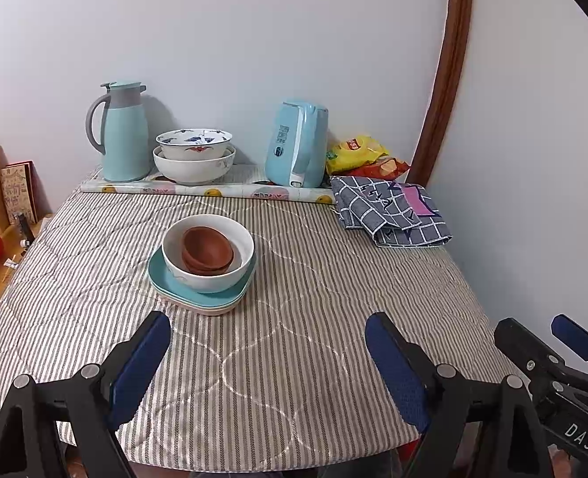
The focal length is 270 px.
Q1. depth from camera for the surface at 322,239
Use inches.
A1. 20.5 in

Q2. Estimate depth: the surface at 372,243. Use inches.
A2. 21.4 in

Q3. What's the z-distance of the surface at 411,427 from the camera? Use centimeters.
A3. 25.9 cm

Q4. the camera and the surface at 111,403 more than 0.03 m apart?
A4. yes

